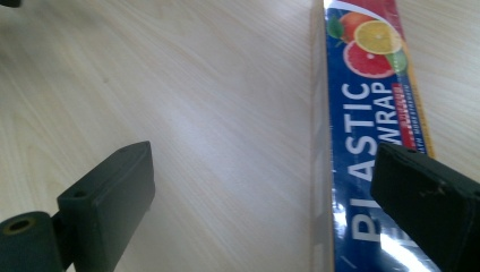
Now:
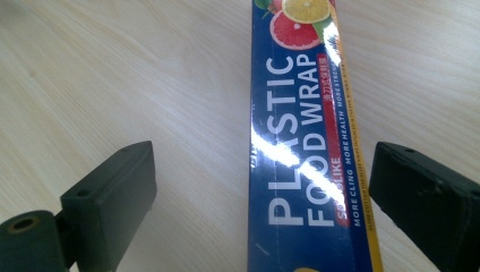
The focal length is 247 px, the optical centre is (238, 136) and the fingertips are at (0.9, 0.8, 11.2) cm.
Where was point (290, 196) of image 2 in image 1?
[373, 214]
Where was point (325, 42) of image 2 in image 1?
[399, 73]
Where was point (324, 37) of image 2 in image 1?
[397, 68]
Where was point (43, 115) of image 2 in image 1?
[114, 118]
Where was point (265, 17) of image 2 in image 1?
[338, 46]
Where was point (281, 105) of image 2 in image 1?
[359, 128]
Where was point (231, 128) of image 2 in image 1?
[290, 145]
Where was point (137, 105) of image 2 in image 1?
[201, 117]
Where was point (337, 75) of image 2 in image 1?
[412, 104]
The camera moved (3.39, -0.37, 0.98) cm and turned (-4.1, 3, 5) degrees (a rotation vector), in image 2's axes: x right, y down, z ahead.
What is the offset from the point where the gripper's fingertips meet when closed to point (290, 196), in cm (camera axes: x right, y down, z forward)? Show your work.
Same point in image 1: (373, 214)
Lens distortion: small
Corrected for the turn = (373, 214) rotated by (4.1, -3, -5) degrees = (360, 182)
Parallax in x = 360 - 290 = 70 px
Pixels from centre = 360 - 238 = 122 px
Depth = (focal length × move right - pixels from centre × move ahead) / parallax = (247 × 3.39 - 122 × 0.98) / 70 = (837.33 - 119.56) / 70 = 717.77 / 70 = 10.3 cm
Right of the camera = (x - centre x) × depth / focal length = (290 - 238) × 10.3 / 247 = 2.2 cm
Down from the camera = (y - centre y) × depth / focal length = (196 - 136) × 10.3 / 247 = 2.5 cm
From the fingertips = (right, down, depth) - fingertips = (2.2, 2.5, 10.3) - (0.9, 0.8, 11.2) = (1.3, 1.7, -0.9) cm
Would closing now pinch that exact spot? maybe
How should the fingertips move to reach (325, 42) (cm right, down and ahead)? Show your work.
Same point in image 1: (399, 73)
Lens distortion: small
Corrected for the turn = (399, 73) rotated by (4.1, -3, -5) degrees = (378, 43)
Parallax in x = 378 - 325 = 53 px
Pixels from centre = 378 - 238 = 140 px
Depth = (focal length × move right - pixels from centre × move ahead) / parallax = (247 × 3.39 - 140 × 0.98) / 53 = (837.33 - 137.2) / 53 = 700.13 / 53 = 13.2 cm
Right of the camera = (x - centre x) × depth / focal length = (325 - 238) × 13.2 / 247 = 4.6 cm
Down from the camera = (y - centre y) × depth / focal length = (42 - 136) × 13.2 / 247 = -5.0 cm
From the fingertips = (right, down, depth) - fingertips = (4.6, -5.0, 13.2) - (0.9, 0.8, 11.2) = (3.7, -5.8, 2.0) cm
Would closing now pinch that exact spot? no
